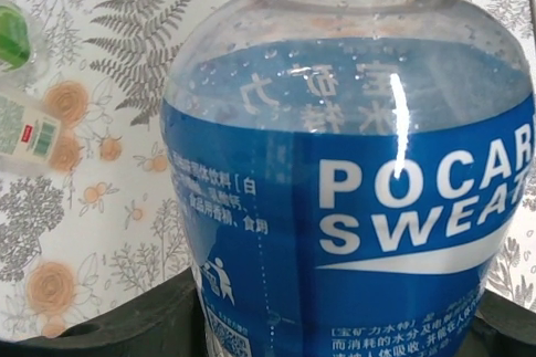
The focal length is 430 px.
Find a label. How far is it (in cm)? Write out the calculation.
Location: (10, 128)
Opposite edges: (5, 155), (17, 103)
Size in pixels = √((17 - 5)² + (155 - 103)²) = 53 px
Real size ≈ 3.7 cm
Depth = focal length × real size / size in pixels = 430 × 3.7 / 53 = 30.0 cm
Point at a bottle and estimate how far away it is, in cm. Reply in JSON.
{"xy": [349, 106], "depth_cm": 5.2}
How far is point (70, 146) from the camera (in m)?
0.346
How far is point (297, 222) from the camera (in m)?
0.053
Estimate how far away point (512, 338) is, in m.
0.068
